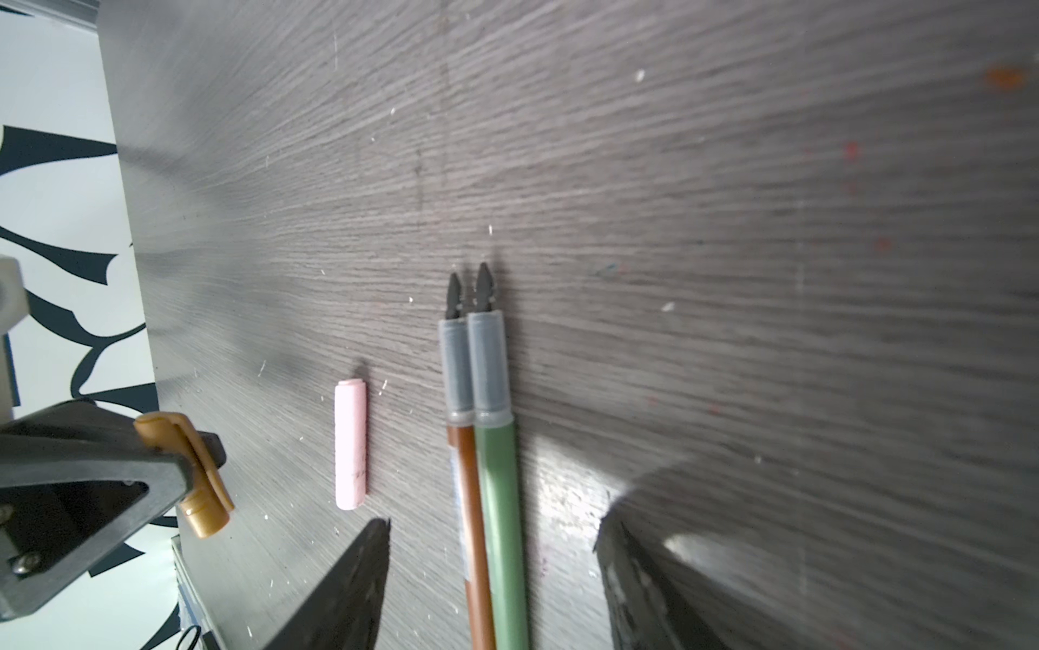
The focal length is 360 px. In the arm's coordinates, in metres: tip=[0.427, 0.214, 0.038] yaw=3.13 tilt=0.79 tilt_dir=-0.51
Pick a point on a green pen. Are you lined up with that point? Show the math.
Green pen: at (498, 483)
Going straight down, the gripper lands at: (535, 503)
Error right in the image ≈ -0.007 m
Error up in the image ≈ 0.007 m
Image right, in the arm's axes = (cos(yaw), sin(yaw)) = (cos(3.13), sin(3.13)) = (-1.000, 0.012)
Image up, in the arm's axes = (-sin(yaw), cos(yaw)) = (-0.012, -1.000)
Move = error right × image right + error up × image up = -0.007 × (-1.000, 0.012) + 0.007 × (-0.012, -1.000) = (0.007, -0.007) m
New position = tip + move = (0.427, 0.214) + (0.007, -0.007) = (0.434, 0.207) m
Distance to move = √(0.007² + (-0.007)²) = 0.010 m
Lined up (within 0.02 m)? 0.010 < 0.02, so yes
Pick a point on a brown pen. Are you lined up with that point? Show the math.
Brown pen: at (466, 507)
Going straight down, the gripper lands at: (535, 503)
Error right in the image ≈ -0.018 m
Error up in the image ≈ -0.003 m
Image right, in the arm's axes = (cos(yaw), sin(yaw)) = (cos(3.13), sin(3.13)) = (-1.000, 0.012)
Image up, in the arm's axes = (-sin(yaw), cos(yaw)) = (-0.012, -1.000)
Move = error right × image right + error up × image up = -0.018 × (-1.000, 0.012) + (-0.003) × (-0.012, -1.000) = (0.018, 0.003) m
New position = tip + move = (0.427, 0.214) + (0.018, 0.003) = (0.445, 0.217) m
Distance to move = √(0.018² + 0.003²) = 0.018 m
Lined up (within 0.02 m)? 0.018 < 0.02, so yes
